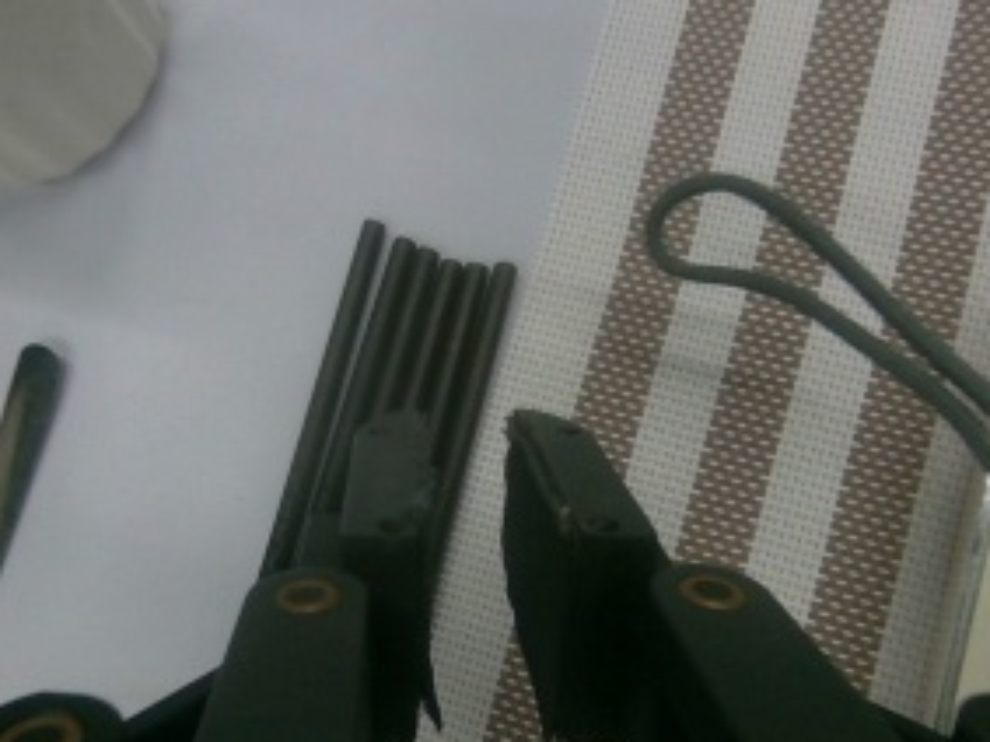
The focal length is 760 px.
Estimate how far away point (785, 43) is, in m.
0.14
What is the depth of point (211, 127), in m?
0.15
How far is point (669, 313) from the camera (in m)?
0.13
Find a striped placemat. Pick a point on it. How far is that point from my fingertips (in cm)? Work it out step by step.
Where the fingertips would meet: pixel (458, 466), depth ≈ 11.2 cm
Striped placemat: pixel (935, 113), depth ≈ 13.1 cm
Ahead = object depth - fingertip depth = 13.1 - 11.2 = 1.9 cm
Right of the fingertips ≈ 8.5 cm
Down from the fingertips ≈ -6.0 cm
Distance = √(ahead² + right² + down²) = √(1.9² + 8.5² + (-6.0)²) = 10.6 cm
